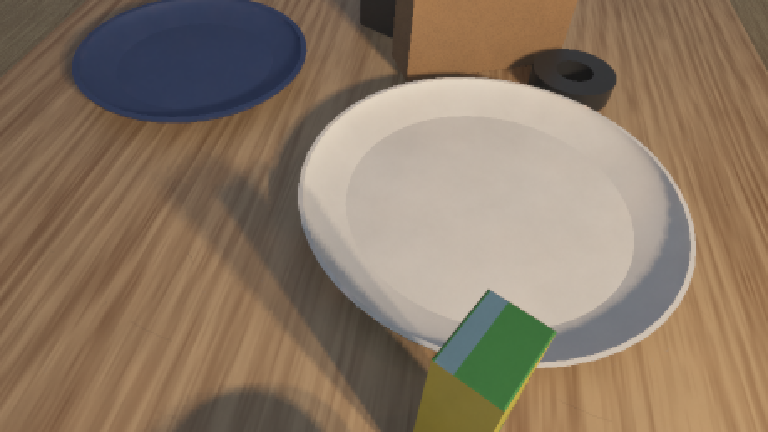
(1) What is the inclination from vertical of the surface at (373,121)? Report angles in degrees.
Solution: roughly 67 deg
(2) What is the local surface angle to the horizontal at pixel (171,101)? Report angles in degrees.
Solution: roughly 2 deg
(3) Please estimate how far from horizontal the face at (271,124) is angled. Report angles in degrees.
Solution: roughly 0 deg
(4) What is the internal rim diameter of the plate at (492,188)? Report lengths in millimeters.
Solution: roughly 257mm
